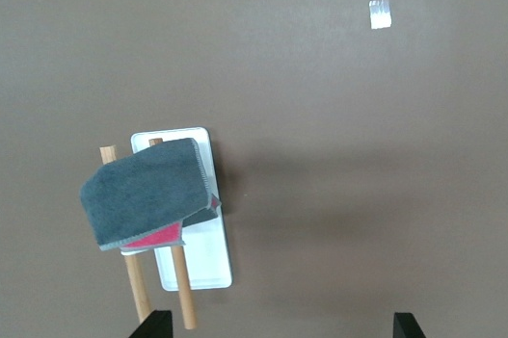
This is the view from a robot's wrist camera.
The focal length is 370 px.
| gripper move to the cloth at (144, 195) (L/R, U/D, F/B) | 16 centimeters to the left, 2 centimeters up, 23 centimeters forward |
